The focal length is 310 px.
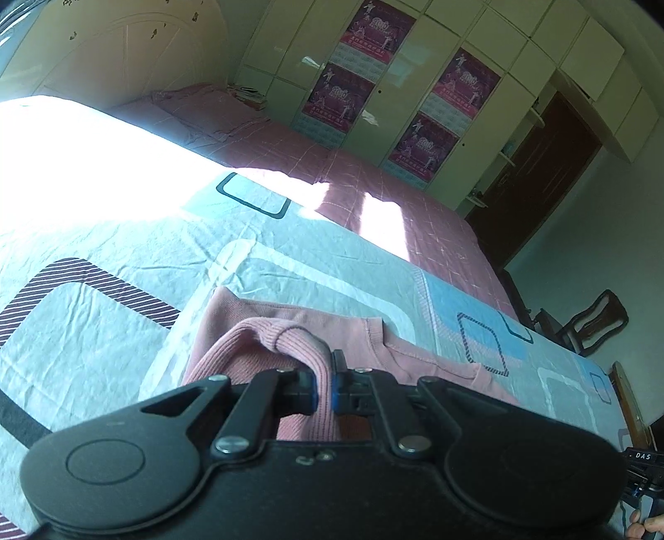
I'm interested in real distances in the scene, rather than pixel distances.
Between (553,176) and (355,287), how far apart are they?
11.046 ft

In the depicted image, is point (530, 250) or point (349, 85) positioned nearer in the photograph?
point (349, 85)

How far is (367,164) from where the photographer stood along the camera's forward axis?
173.6cm

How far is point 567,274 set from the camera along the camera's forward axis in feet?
7.97

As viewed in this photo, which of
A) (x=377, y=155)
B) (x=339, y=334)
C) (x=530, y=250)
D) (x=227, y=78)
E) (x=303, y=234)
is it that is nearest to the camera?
(x=339, y=334)

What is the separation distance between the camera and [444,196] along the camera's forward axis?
2.44 m

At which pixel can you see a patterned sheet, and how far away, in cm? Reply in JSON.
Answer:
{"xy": [124, 258], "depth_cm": 25.3}

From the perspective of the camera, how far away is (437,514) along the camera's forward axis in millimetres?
38

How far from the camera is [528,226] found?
2966 mm

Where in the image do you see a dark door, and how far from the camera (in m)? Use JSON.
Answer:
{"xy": [540, 175], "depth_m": 2.600}

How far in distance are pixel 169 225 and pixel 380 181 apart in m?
1.45

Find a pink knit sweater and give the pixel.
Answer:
(266, 316)

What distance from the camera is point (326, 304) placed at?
1.139 ft

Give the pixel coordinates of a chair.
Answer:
[598,320]

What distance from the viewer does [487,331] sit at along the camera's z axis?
49.0 cm

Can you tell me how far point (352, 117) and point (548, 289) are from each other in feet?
8.23

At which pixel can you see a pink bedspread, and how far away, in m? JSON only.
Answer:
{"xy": [374, 183], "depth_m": 1.536}

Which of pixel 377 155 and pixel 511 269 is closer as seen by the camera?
pixel 377 155

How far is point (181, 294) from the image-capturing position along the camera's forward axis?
26.3 cm

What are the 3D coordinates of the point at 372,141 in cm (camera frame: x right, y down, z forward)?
(31.5, -99.0, 223.7)

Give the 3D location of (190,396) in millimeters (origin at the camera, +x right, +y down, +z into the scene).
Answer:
(-42, 38, 80)

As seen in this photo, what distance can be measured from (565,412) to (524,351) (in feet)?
0.53
